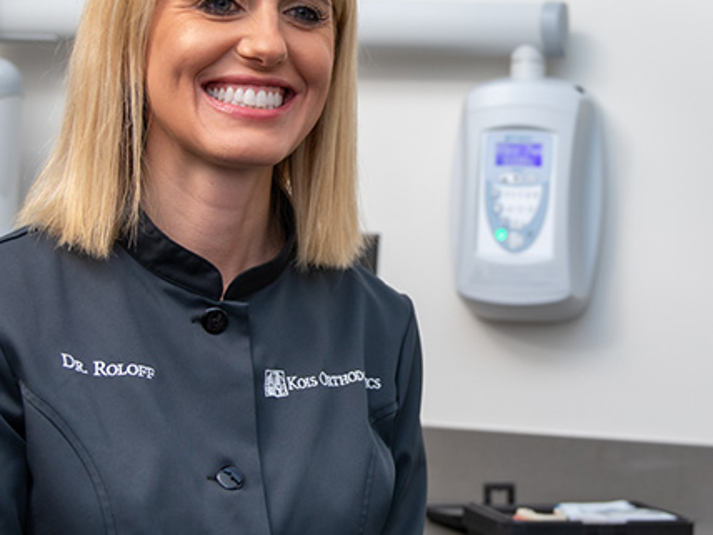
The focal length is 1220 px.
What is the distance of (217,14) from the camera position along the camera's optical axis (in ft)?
3.72

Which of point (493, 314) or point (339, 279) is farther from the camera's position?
point (493, 314)

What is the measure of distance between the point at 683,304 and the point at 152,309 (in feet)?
4.15

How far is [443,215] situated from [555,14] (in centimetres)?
41

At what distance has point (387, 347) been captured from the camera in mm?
1301

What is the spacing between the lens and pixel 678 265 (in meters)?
2.14

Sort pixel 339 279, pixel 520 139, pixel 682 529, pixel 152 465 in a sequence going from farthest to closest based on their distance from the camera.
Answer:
pixel 520 139
pixel 682 529
pixel 339 279
pixel 152 465

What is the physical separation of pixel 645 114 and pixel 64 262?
1.32m

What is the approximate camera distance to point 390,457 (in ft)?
4.08

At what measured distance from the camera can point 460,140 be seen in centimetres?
217

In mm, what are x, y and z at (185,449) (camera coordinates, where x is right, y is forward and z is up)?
(-150, 1072, -160)

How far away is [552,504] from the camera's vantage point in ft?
6.55

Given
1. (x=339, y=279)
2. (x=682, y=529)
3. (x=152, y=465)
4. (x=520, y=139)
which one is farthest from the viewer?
(x=520, y=139)

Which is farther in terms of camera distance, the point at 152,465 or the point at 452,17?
the point at 452,17

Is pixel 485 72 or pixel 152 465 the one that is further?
pixel 485 72

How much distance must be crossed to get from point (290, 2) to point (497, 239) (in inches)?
39.1

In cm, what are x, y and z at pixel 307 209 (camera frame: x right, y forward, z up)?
(-5, 129, 6)

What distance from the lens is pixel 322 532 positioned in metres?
1.12

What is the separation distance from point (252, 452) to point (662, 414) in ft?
3.99

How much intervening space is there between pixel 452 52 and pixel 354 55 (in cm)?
89

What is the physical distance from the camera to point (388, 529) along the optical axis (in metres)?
1.29

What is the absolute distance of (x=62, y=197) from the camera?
115 cm

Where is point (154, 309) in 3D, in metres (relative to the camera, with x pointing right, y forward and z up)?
(-0.19, 1.13, -0.04)
